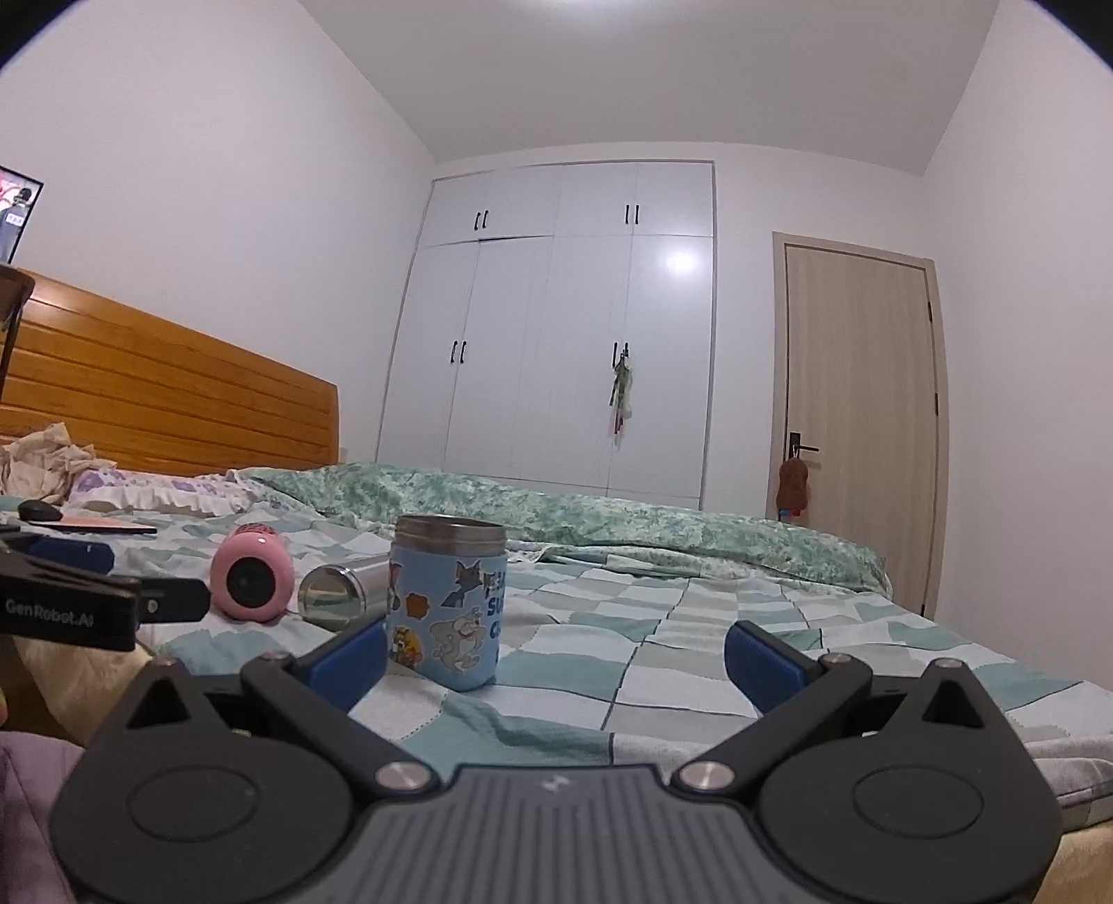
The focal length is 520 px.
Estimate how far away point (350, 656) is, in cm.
10.7
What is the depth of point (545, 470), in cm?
243.4
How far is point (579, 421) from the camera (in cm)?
240.1
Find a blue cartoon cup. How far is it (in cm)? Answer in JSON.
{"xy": [446, 594], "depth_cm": 31.0}
